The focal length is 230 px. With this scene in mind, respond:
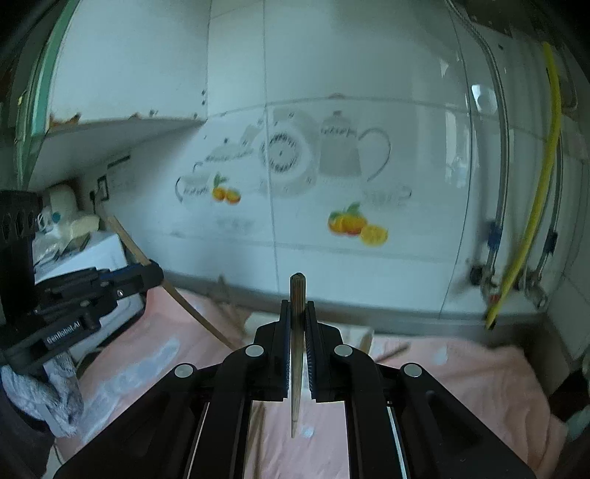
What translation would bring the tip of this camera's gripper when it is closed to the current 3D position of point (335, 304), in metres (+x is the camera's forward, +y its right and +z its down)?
(0.297, 0.078, 0.068)

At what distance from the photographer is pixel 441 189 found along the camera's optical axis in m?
0.284

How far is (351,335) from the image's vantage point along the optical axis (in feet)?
1.072

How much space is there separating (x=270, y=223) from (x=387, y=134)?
24.8 cm

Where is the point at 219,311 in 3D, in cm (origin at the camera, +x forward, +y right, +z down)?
(49.0, -17.2, 14.1)

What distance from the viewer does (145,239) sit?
555 mm

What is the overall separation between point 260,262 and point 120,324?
18.51 inches

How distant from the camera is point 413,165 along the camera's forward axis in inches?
11.27

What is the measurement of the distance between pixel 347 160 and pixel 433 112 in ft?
0.524

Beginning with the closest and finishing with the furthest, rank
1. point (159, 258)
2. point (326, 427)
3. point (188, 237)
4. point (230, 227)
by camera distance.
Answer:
point (326, 427) → point (230, 227) → point (188, 237) → point (159, 258)

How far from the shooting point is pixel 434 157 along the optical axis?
0.885 ft

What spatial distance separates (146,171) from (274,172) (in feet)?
1.156

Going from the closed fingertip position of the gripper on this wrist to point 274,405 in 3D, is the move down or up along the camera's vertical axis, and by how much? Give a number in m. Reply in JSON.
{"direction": "down", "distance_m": 0.236}

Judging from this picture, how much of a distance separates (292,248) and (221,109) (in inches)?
11.57

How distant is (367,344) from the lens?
0.996 ft

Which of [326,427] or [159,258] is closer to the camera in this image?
[326,427]

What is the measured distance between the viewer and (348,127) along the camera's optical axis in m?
0.295

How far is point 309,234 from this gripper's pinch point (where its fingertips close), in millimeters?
269

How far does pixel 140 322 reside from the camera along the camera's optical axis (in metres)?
0.516

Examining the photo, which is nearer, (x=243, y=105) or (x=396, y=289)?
(x=243, y=105)

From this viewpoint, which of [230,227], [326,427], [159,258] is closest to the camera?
[326,427]

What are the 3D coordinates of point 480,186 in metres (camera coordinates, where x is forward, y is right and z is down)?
(0.255, 0.292, -0.101)

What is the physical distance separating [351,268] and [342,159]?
0.186 meters

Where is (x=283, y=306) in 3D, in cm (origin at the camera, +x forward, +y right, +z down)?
(11.5, -0.6, 2.9)

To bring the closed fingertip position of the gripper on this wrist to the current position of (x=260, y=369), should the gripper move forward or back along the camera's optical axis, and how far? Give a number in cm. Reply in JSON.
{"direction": "back", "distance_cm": 5.6}

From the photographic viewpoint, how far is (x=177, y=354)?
0.433 metres

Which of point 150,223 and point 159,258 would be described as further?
point 159,258
